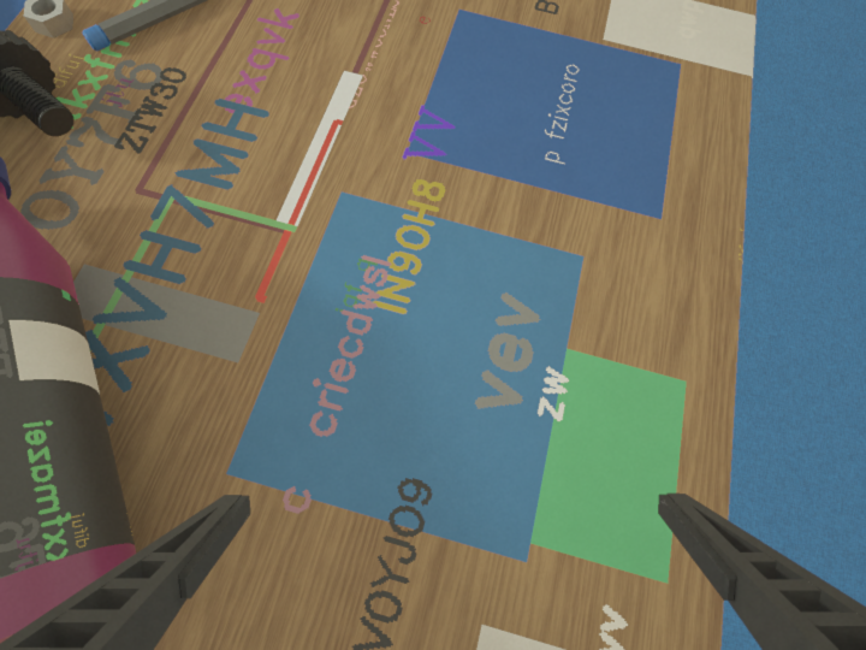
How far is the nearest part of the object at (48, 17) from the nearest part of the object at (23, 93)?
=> 3.0 centimeters
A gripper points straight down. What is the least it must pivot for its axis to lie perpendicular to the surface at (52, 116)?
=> 88°
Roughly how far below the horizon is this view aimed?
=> 68°
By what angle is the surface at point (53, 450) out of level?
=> 53°
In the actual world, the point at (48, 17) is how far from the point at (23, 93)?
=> 7.2 centimeters
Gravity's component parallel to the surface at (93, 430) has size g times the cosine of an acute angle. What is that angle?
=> 7°
